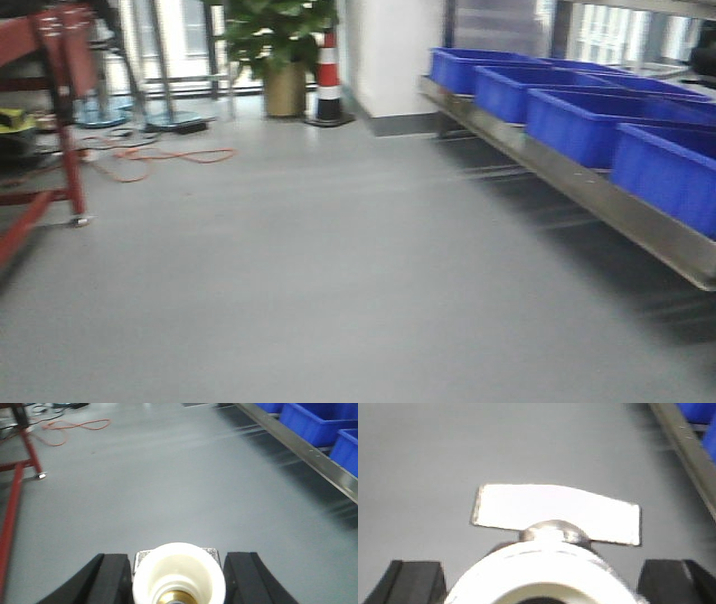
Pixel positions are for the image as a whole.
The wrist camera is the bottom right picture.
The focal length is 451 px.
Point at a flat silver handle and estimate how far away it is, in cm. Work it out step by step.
Pixel: (555, 513)
Edges: (476, 500), (640, 521)
Span in pixels = √((640 - 476)² + (521 - 500)²) = 165 px
True span ≈ 9.4 cm
Distance from the camera = focal length · true span / span in pixels = 451 · 9.4 / 165 = 25.7 cm
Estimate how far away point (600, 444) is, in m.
1.983
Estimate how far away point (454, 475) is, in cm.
176.2
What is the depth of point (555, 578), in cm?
10.3
